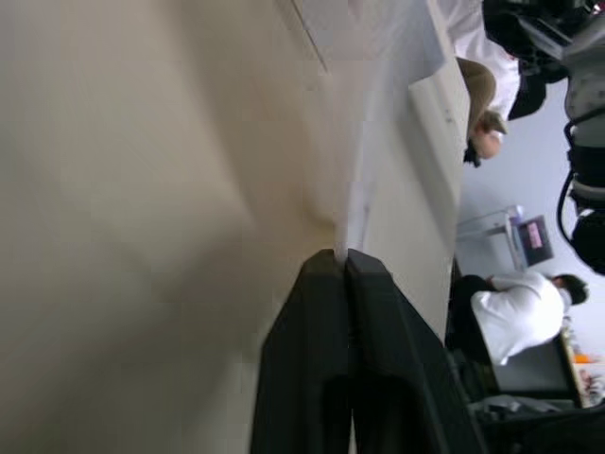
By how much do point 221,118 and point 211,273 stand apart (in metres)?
0.04

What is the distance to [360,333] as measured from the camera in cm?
6.5

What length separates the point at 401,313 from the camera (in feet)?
0.22

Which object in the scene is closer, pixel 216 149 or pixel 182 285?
pixel 182 285

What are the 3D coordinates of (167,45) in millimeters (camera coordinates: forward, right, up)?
(95, -35, 47)

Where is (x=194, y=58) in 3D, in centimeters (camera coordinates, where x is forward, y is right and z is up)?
(10.2, -3.0, 4.7)

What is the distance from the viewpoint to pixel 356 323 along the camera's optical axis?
6.8 cm

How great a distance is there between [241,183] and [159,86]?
0.03 meters

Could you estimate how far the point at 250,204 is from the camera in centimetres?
10.4

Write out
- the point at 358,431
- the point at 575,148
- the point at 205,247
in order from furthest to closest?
the point at 575,148 > the point at 205,247 > the point at 358,431

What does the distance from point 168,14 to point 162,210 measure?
2.22 inches

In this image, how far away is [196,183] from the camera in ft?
0.30

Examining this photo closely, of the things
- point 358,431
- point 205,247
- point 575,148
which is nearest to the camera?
point 358,431

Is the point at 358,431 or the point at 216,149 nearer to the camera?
the point at 358,431

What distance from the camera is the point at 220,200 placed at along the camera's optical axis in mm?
96

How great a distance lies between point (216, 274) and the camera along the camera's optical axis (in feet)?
0.29

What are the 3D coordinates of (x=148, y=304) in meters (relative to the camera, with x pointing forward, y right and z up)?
(0.073, -0.030, -0.015)

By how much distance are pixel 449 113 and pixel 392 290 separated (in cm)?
32.6

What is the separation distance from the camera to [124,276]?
0.234 ft

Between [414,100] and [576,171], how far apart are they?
0.17 m

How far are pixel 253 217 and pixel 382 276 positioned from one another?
0.139ft

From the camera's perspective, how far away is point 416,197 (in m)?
0.25
